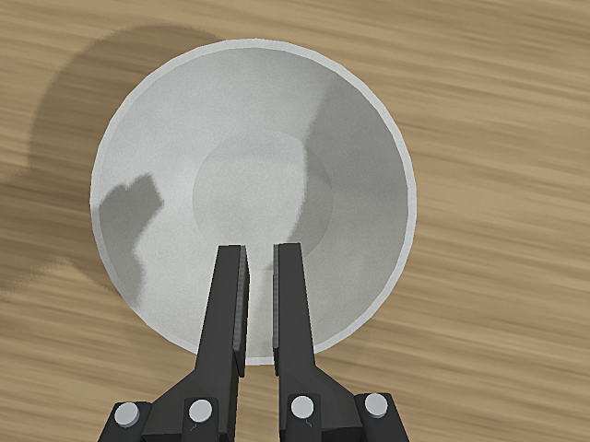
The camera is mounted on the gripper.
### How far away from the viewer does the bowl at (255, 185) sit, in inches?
About 7.8 inches.

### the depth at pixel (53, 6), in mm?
About 197 millimeters.

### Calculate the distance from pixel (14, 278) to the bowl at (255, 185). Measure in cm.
About 12.3 centimeters.

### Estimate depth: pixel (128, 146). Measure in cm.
About 17.1 centimeters.

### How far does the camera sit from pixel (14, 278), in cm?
About 21.2 centimeters.

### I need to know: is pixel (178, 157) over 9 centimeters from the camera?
Yes.

